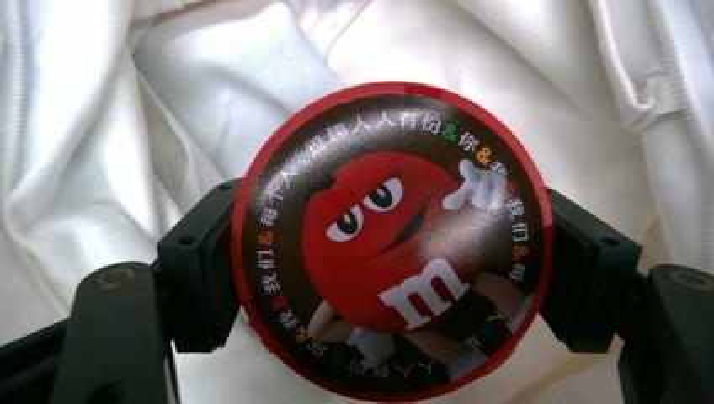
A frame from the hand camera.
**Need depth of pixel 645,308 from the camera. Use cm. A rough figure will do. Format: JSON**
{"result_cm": 6}

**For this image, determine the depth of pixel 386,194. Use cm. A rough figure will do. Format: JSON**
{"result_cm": 6}

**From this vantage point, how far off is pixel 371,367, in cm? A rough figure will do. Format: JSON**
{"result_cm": 7}

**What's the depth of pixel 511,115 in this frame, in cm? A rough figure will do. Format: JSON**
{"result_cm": 16}

